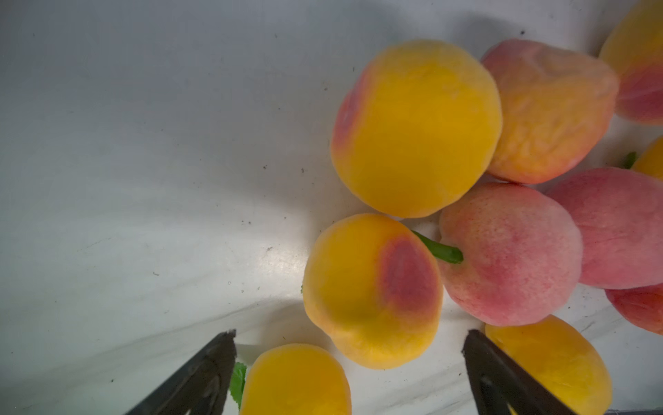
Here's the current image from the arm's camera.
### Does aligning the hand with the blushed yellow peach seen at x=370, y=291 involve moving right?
Yes.

